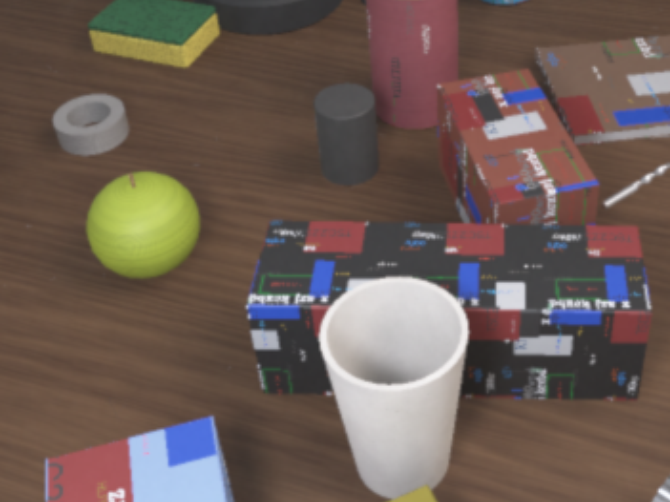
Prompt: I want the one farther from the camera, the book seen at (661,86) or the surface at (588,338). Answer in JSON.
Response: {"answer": "book seen at (661,86)"}

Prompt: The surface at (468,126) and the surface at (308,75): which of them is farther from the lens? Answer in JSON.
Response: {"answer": "surface at (308,75)"}

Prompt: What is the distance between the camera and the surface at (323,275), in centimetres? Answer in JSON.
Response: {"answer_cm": 55.5}

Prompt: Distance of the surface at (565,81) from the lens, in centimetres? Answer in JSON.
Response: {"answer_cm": 77.4}

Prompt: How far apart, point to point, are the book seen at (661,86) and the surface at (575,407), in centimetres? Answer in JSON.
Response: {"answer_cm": 31.2}

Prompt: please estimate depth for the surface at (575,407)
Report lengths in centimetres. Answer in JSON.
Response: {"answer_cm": 56.6}

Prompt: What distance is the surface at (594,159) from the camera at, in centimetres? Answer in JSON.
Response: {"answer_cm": 71.8}

